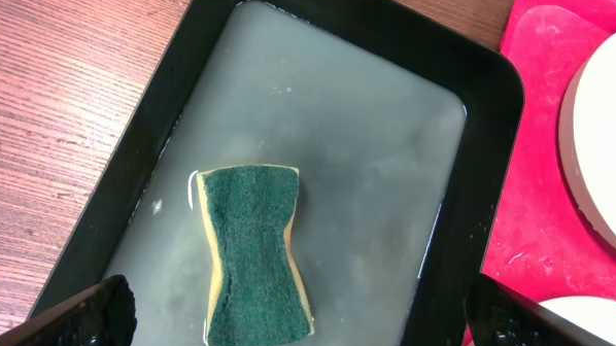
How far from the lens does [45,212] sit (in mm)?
173

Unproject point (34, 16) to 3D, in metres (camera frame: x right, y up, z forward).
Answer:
(-0.157, 0.090, 0.187)

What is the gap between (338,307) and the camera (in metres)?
0.195

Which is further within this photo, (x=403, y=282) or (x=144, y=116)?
(x=403, y=282)

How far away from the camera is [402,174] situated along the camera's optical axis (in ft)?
0.702

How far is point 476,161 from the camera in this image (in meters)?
0.205

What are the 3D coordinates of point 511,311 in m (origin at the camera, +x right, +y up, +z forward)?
(0.046, -0.031, 0.076)

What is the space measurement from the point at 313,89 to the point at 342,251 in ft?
0.334

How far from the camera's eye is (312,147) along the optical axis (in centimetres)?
20.6

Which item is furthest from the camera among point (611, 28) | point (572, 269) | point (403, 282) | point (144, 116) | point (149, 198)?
point (611, 28)

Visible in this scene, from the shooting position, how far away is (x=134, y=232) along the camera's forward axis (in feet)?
0.586

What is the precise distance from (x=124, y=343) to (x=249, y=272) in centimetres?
7.8

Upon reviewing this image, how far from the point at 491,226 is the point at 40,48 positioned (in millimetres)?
267

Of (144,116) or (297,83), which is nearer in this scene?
(144,116)

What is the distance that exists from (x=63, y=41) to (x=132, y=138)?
91mm

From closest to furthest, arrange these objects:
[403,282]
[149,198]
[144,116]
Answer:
[144,116]
[149,198]
[403,282]

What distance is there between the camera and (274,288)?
16.3cm

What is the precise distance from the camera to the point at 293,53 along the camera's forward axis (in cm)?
21.1

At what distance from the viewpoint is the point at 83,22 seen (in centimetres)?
19.2

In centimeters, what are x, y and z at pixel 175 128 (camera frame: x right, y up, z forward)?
(-7.6, 2.6, 19.1)

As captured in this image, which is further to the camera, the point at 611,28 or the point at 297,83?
the point at 611,28

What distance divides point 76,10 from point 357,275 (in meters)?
0.228

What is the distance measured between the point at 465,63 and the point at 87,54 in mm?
224
